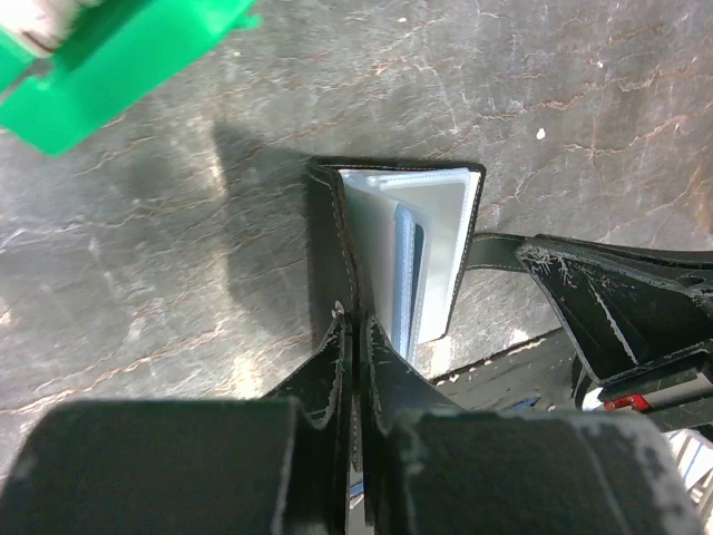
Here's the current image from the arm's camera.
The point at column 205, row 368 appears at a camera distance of 188 millimeters.
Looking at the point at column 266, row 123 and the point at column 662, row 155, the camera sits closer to the point at column 266, row 123.
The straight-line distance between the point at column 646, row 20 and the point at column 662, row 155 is 111 millimeters.
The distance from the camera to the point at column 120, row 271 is 155 millimeters.
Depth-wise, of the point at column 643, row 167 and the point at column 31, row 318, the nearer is the point at column 31, row 318.
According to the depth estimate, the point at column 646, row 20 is 257 millimeters from the camera.
